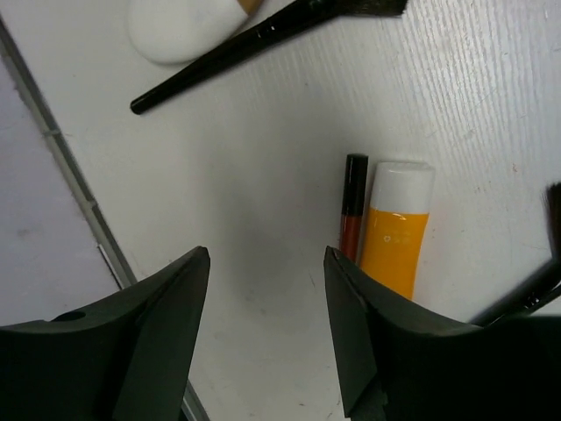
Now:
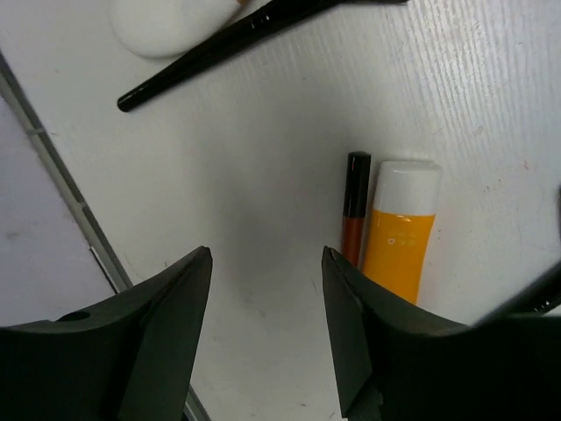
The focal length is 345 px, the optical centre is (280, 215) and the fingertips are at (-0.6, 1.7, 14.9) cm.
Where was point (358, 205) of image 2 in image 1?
[356, 204]
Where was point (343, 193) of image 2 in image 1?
[342, 193]
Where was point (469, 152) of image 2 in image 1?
[460, 154]
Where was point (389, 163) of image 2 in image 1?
[385, 164]
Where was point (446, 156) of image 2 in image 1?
[439, 158]
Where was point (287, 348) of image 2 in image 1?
[288, 347]
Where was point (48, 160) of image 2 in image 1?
[62, 160]
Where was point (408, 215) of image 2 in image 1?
[404, 213]
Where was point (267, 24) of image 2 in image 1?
[272, 34]
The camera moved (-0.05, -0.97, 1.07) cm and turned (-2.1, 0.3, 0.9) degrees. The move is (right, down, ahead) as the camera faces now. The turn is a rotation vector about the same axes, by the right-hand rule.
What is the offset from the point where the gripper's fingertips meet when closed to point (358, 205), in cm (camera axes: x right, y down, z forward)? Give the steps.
Same point in image 1: (356, 204)
Lens distortion: small
Corrected for the turn = (356, 204) rotated by (2.1, -0.3, -0.9) degrees = (354, 190)
Shift in y = 190 - 205 = -15 px
Pixels from centre = 190 - 215 = -25 px
Depth = (focal length × move down - pixels from centre × move ahead) / shift = (345 × (-0.97) - (-25) × 1.07) / (-15) = (-334.65 - (-26.75)) / (-15) = -307.9 / (-15) = 20.5 cm
Right of the camera = (x - centre x) × depth / focal length = (358 - 280) × 20.5 / 345 = 4.6 cm
Down from the camera = (y - centre y) × depth / focal length = (205 - 215) × 20.5 / 345 = -0.6 cm
From the fingertips = (right, down, depth) - fingertips = (4.6, -0.6, 20.5) - (-0.6, 1.7, 14.9) = (5.2, -2.3, 5.6) cm
Would closing now pinch that exact spot? no
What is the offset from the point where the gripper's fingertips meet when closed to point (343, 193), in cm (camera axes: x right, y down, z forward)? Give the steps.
Same point in image 1: (342, 193)
Lens distortion: small
Corrected for the turn = (342, 193) rotated by (2.1, -0.3, -0.9) degrees = (340, 179)
Shift in y = 179 - 193 = -14 px
Pixels from centre = 179 - 215 = -36 px
Depth = (focal length × move down - pixels from centre × move ahead) / shift = (345 × (-0.97) - (-36) × 1.07) / (-14) = (-334.65 - (-38.52)) / (-14) = -296.13 / (-14) = 21.2 cm
Right of the camera = (x - centre x) × depth / focal length = (343 - 280) × 21.2 / 345 = 3.9 cm
Down from the camera = (y - centre y) × depth / focal length = (193 - 215) × 21.2 / 345 = -1.4 cm
From the fingertips = (right, down, depth) - fingertips = (3.9, -1.4, 21.2) - (-0.6, 1.7, 14.9) = (4.5, -3.1, 6.3) cm
Would closing now pinch that exact spot? no
